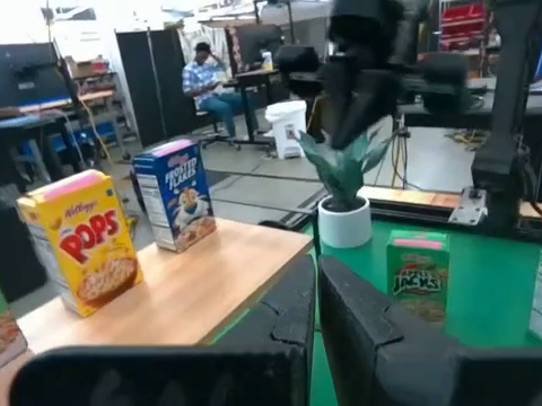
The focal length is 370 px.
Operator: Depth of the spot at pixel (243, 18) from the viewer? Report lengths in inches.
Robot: The camera is 222.6 inches from the spot at pixel (243, 18).
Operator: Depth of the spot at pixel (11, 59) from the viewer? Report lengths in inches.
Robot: The camera is 117.6 inches from the spot at pixel (11, 59).
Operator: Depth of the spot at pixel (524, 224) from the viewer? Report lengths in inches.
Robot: The camera is 25.2 inches from the spot at pixel (524, 224).
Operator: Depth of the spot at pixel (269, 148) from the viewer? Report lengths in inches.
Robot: The camera is 196.7 inches from the spot at pixel (269, 148).
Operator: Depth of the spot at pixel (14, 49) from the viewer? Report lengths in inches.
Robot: The camera is 118.0 inches from the spot at pixel (14, 49).
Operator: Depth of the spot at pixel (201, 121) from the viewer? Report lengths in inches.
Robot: The camera is 244.6 inches from the spot at pixel (201, 121).
